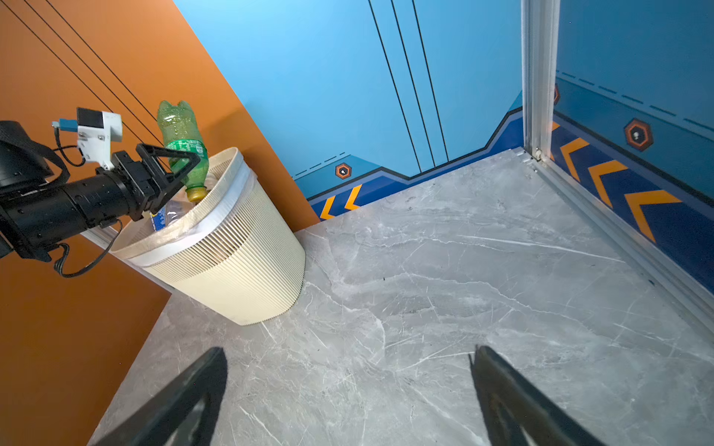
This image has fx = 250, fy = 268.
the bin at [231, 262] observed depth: 45.0 centimeters
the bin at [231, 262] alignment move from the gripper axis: 20.5 centimeters to the left, then 18.4 centimeters down
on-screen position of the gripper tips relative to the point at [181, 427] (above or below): above
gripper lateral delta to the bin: 20.5 centimeters to the left
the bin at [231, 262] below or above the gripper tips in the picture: above
